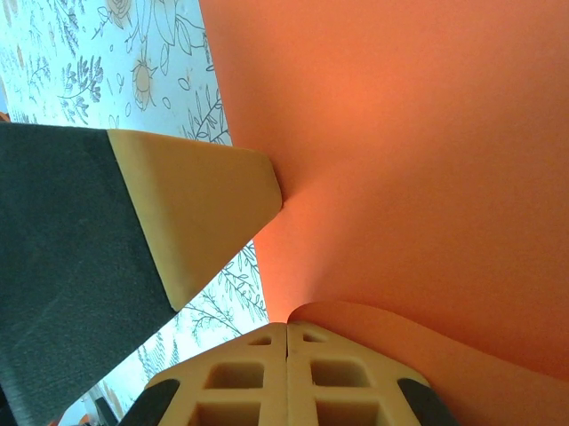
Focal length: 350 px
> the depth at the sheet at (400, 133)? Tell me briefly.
The depth of the sheet at (400, 133) is 6.4 centimetres.
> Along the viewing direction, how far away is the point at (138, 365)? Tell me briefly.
The depth at the point at (138, 365) is 26.4 centimetres.
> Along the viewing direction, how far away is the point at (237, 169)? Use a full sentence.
Along the camera's viewing axis, the point at (237, 169) is 7.8 centimetres out.
